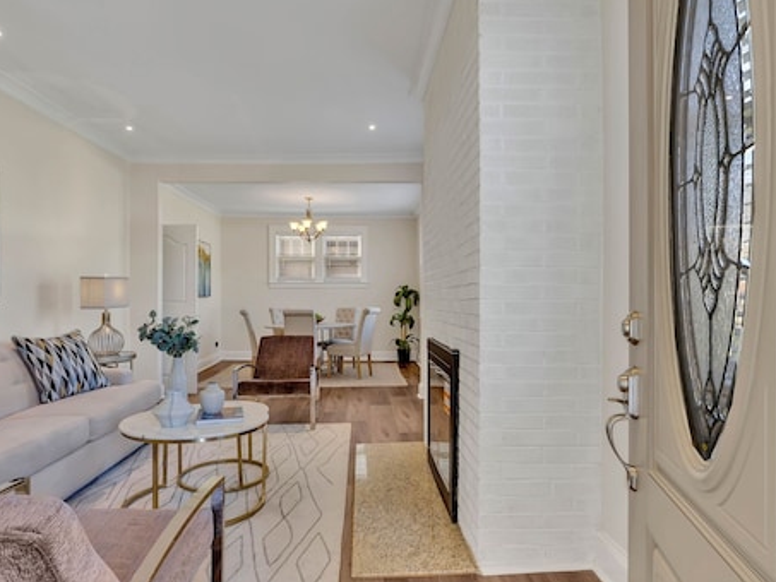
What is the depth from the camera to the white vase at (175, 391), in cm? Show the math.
Opposite edges: (170, 357), (178, 427)
Real size parallel to the image plane ≈ 38.3 cm
Size in the image = √((178 - 170)² + (427 - 357)²) = 70 px
Focal length ≈ 490 px
Distance = focal length · real size / size in the image = 490 · 38.3 / 70 = 268.1 cm
